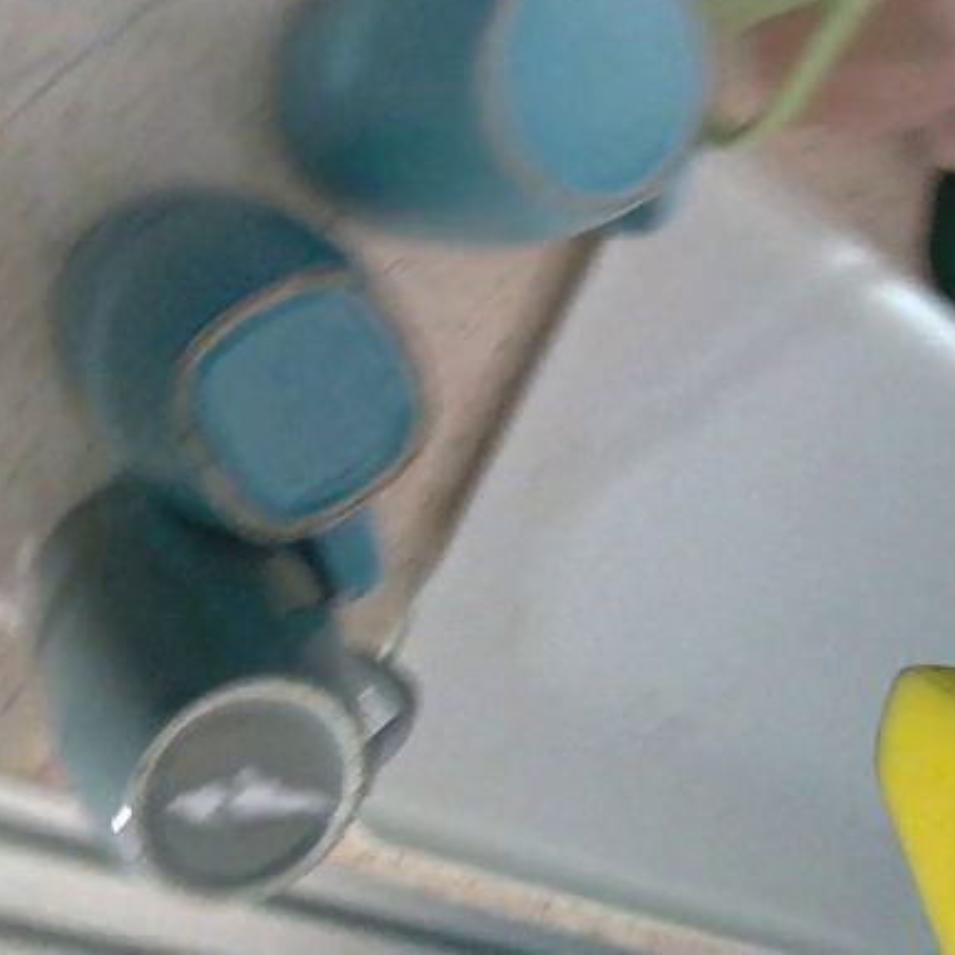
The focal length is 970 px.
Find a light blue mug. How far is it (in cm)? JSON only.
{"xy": [492, 88], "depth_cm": 19.3}
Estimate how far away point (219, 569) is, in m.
0.232
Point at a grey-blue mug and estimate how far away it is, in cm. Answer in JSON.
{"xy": [226, 732], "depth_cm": 19.6}
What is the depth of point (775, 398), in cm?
37.0
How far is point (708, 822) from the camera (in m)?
0.394
